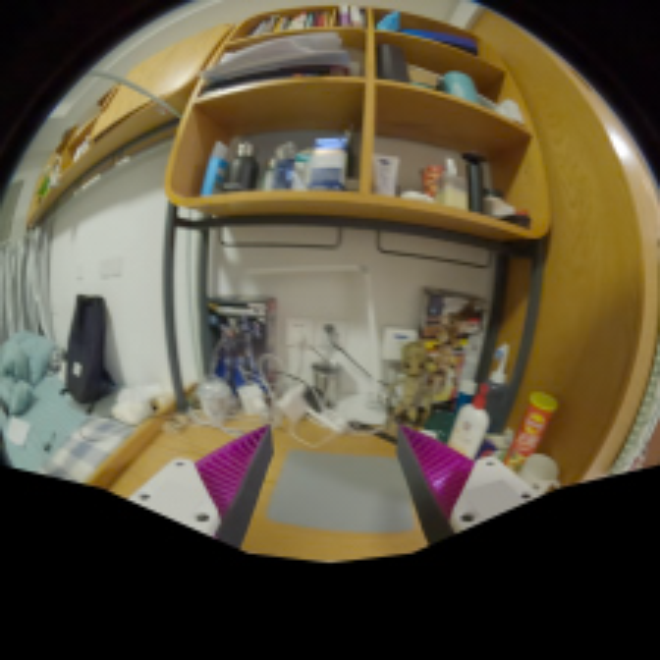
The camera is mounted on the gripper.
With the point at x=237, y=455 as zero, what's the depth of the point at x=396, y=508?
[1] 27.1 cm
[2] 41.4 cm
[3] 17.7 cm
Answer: [1] 27.1 cm
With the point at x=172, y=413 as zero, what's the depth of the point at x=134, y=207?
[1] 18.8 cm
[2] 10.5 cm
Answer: [2] 10.5 cm
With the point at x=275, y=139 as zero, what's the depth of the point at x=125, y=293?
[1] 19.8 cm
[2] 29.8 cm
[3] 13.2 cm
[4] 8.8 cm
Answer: [1] 19.8 cm
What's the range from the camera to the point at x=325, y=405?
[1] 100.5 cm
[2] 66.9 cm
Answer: [2] 66.9 cm
